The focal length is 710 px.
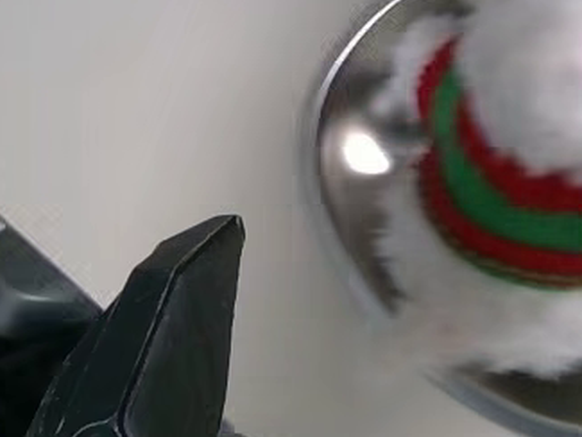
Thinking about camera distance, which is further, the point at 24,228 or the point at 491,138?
the point at 24,228

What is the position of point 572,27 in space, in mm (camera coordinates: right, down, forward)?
(53, -36, 128)

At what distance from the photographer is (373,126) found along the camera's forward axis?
0.687ft

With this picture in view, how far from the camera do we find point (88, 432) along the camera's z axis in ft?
0.21

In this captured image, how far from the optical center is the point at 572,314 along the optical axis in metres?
0.17

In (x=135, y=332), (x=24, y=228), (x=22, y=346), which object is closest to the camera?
(x=135, y=332)

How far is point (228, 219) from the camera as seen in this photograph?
0.345 feet

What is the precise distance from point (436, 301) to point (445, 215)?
25mm

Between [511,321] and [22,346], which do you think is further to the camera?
[22,346]

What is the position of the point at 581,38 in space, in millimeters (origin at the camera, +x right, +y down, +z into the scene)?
(55, -34, 127)

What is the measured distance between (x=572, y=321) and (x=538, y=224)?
0.101ft

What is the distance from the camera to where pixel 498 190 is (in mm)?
159

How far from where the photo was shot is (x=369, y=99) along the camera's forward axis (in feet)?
0.69

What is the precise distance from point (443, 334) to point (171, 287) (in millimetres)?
122

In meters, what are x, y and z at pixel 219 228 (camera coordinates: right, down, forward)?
(-0.010, 0.001, 0.101)

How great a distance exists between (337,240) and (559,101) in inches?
3.57

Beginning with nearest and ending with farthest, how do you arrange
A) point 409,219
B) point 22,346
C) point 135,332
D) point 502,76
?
1. point 135,332
2. point 502,76
3. point 409,219
4. point 22,346

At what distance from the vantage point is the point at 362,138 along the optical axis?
210 mm

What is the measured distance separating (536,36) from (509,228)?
0.05 meters

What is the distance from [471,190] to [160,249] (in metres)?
0.09

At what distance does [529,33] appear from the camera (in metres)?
0.14

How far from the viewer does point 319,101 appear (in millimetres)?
209

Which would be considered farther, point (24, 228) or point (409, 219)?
point (24, 228)
